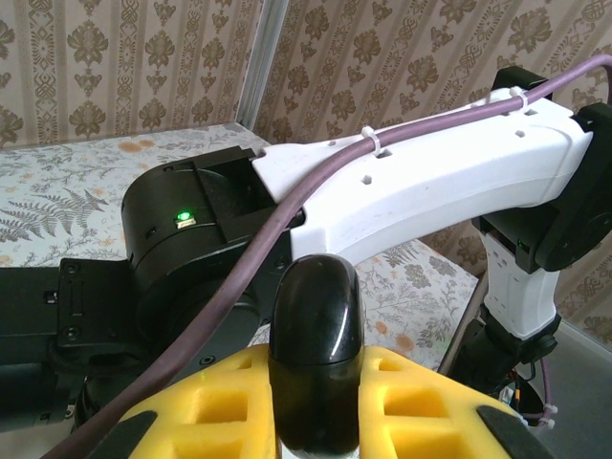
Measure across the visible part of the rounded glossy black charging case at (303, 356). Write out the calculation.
Actual span ≈ 1.9 cm
Opposite edges: (269, 356), (362, 356)
Span in pixels = 362 - 269 = 93 px
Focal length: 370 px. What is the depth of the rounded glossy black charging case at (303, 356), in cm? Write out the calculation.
Depth = focal length × actual span / span in pixels = 370 × 1.9 / 93 = 7.6 cm
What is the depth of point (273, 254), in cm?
15.0
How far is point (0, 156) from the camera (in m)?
0.564
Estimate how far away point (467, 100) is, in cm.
73.5
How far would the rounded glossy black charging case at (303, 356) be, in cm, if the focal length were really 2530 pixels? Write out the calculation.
Depth = focal length × actual span / span in pixels = 2530 × 1.9 / 93 = 51.7 cm
